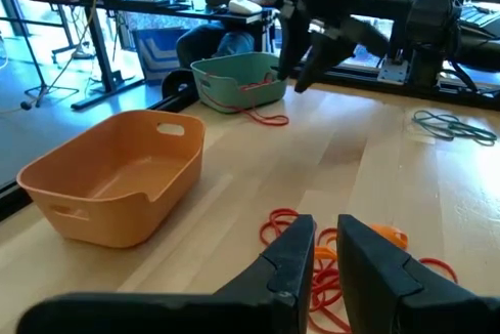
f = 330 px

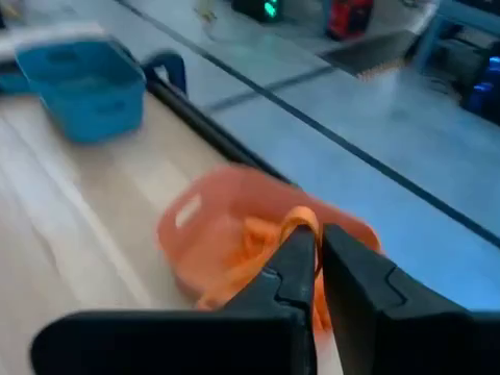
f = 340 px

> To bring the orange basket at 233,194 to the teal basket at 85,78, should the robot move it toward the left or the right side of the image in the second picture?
left
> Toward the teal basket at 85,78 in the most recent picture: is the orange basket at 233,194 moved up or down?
up
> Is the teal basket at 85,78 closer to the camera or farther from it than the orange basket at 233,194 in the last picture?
farther
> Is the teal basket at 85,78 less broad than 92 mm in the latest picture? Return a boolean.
false
